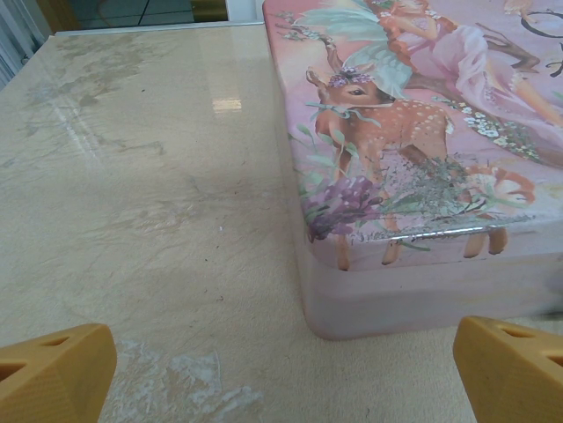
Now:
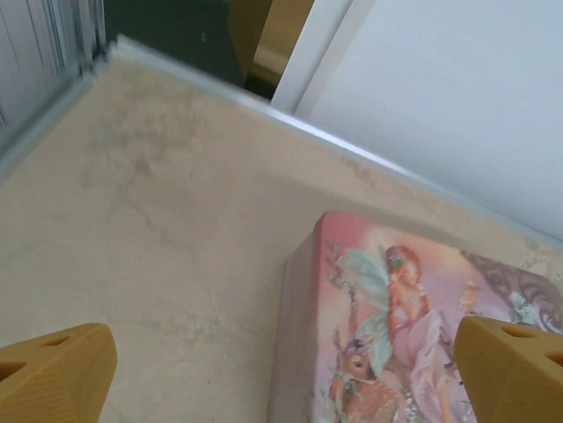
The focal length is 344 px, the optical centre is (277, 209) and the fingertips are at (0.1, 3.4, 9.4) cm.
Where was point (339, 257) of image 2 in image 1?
[295, 20]
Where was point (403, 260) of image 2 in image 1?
[393, 0]
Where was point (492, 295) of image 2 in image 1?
out of view
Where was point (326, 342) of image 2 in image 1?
[297, 84]
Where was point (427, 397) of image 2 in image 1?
[499, 99]
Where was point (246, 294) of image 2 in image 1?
[234, 164]
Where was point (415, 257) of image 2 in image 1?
out of view
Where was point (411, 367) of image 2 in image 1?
[452, 78]
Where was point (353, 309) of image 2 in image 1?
[330, 50]
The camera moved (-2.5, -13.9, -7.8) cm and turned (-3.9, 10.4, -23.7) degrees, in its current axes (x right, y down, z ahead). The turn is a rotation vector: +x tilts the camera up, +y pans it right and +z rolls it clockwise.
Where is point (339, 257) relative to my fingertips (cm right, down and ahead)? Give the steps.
Same point in image 1: (295, 20)
Lens distortion: small
Corrected for the turn = (295, 20) rotated by (3.9, -10.4, 23.7) degrees = (315, 3)
Disparity in y = 3 - 257 = -254 px
Pixels from centre = 3 - 209 = -206 px
Depth = (focal length * move down - pixels from centre * move ahead) / disparity = (344 * (-13.9) - (-206) * (-7.8)) / (-254) = (-4781.6 - 1606.8) / (-254) = -6388.4 / (-254) = 25.2 cm
Right of the camera = (x - centre x) * depth / focal length = (339 - 277) * 25.2 / 344 = 4.5 cm
Down from the camera = (y - centre y) * depth / focal length = (257 - 209) * 25.2 / 344 = 3.5 cm
Offset = (right, down, depth) - fingertips = (4.5, 3.5, 25.2) - (0.1, 3.4, 9.4) = (4.4, 0.1, 15.8) cm
Would the fingertips close on that exact spot? no
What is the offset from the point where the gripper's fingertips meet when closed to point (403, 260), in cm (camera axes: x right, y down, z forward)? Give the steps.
Same point in image 1: (393, 0)
Lens distortion: small
Corrected for the turn = (393, 0) rotated by (3.9, -10.4, 23.7) degrees = (407, 33)
Disparity in y = 33 - 260 = -227 px
Pixels from centre = 33 - 209 = -176 px
Depth = (focal length * move down - pixels from centre * move ahead) / disparity = (344 * (-13.9) - (-176) * (-7.8)) / (-227) = (-4781.6 - 1372.8) / (-227) = -6154.4 / (-227) = 27.1 cm
Right of the camera = (x - centre x) * depth / focal length = (403 - 277) * 27.1 / 344 = 9.9 cm
Down from the camera = (y - centre y) * depth / focal length = (260 - 209) * 27.1 / 344 = 4.0 cm
Offset = (right, down, depth) - fingertips = (9.9, 4.0, 27.1) - (0.1, 3.4, 9.4) = (9.8, 0.6, 17.7) cm
Would the fingertips close on that exact spot? no
